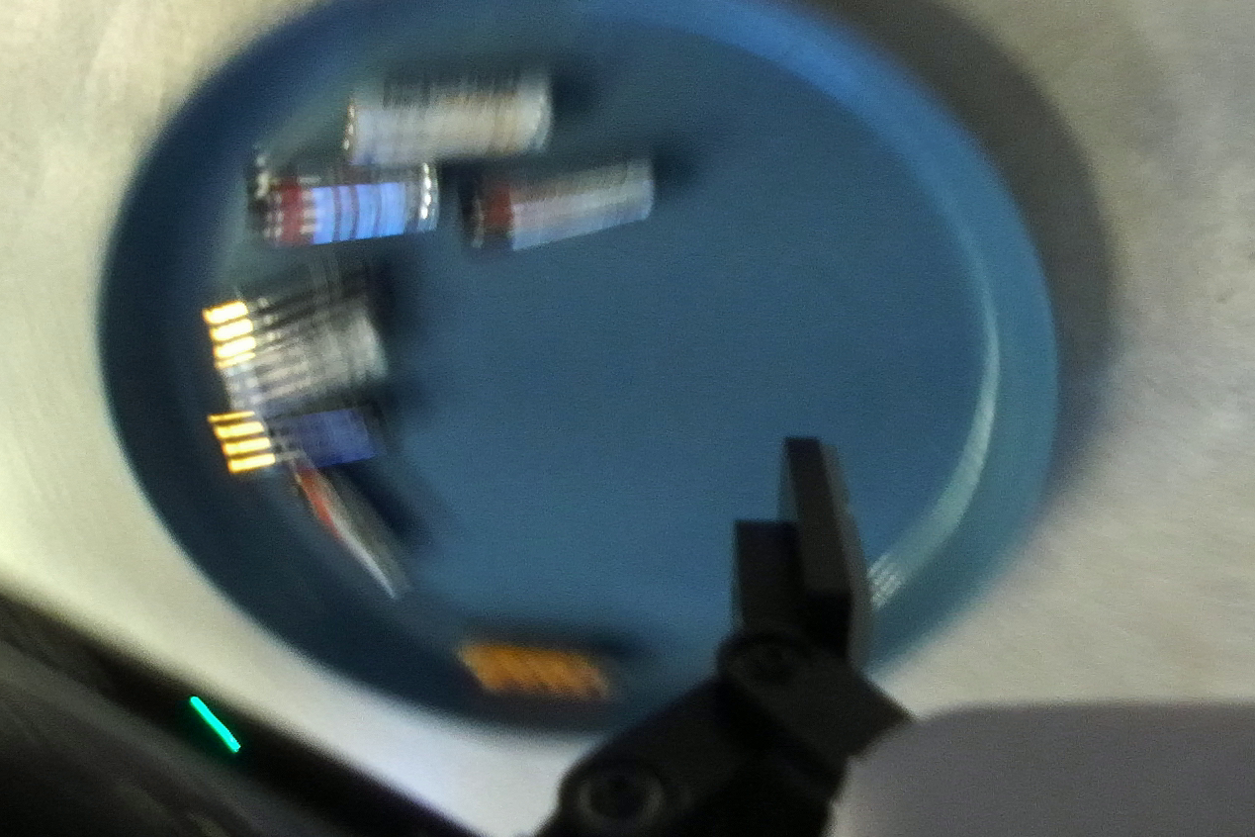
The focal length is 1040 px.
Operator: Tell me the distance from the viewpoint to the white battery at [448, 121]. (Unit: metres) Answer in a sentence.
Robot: Relative to the camera, the white battery at [448, 121] sits at a depth of 0.240 meters.
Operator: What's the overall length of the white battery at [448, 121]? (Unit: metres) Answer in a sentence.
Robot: Judging from the image, the white battery at [448, 121] is about 0.048 meters long.
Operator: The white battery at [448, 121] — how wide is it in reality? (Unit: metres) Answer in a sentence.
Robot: A grasp on the white battery at [448, 121] requires a jaw opening of about 0.018 meters.
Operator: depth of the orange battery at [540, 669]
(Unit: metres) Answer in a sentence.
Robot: The distance from the camera to the orange battery at [540, 669] is 0.336 meters.
